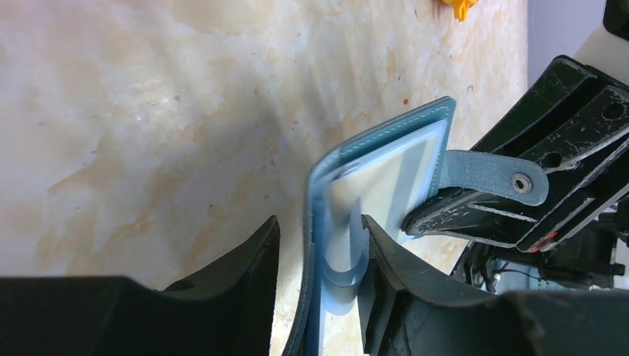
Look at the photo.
<question>Let me know the depth of point <223, 197>.</question>
<answer>0.167 meters</answer>
<question>does point <142, 32> sit closer to the lens than point <460, 29> does
Answer yes or no.</question>
<answer>Yes</answer>
<question>Camera-to-point <404, 327> range?</question>
<answer>0.065 meters</answer>
<question>How far does the camera sit from point <80, 142>?</question>
<answer>0.122 meters</answer>
<question>Distance, point <404, 327> to point <435, 215>?</question>
<answer>0.125 meters</answer>
